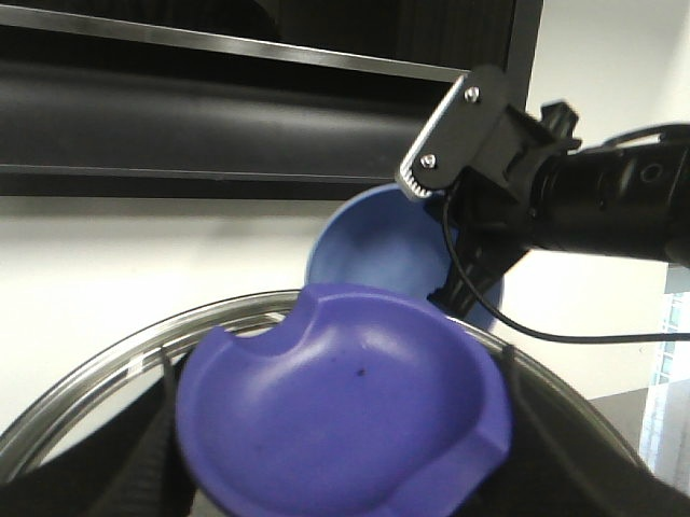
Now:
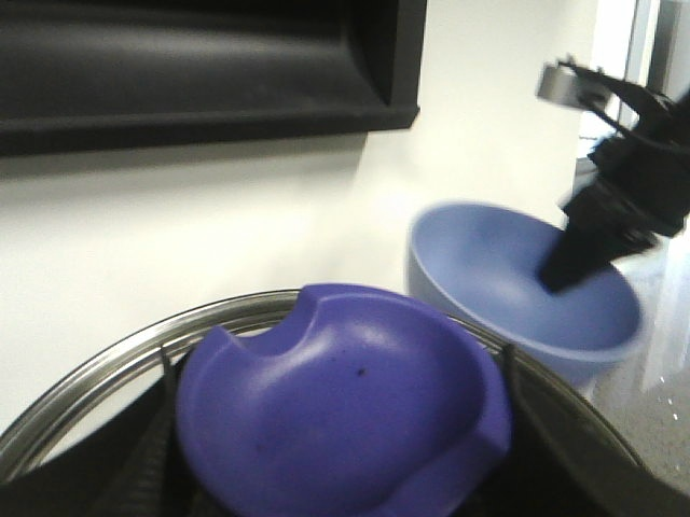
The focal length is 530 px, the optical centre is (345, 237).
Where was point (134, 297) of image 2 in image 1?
hidden
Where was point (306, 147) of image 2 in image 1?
hidden
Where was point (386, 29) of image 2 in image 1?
hidden
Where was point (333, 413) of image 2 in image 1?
moved
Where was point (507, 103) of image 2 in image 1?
hidden
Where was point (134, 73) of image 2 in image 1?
[285, 144]
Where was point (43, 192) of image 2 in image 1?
[205, 230]
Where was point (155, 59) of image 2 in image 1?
[302, 134]
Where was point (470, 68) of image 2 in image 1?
hidden
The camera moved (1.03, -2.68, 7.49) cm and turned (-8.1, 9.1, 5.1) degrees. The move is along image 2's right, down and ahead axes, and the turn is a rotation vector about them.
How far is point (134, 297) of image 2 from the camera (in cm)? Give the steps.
Same point in image 1: hidden, so can't triangulate
Estimated depth ≈ 46.0 cm
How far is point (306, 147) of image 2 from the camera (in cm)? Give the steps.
Same point in image 1: hidden, so can't triangulate
Estimated depth ≈ 52.4 cm
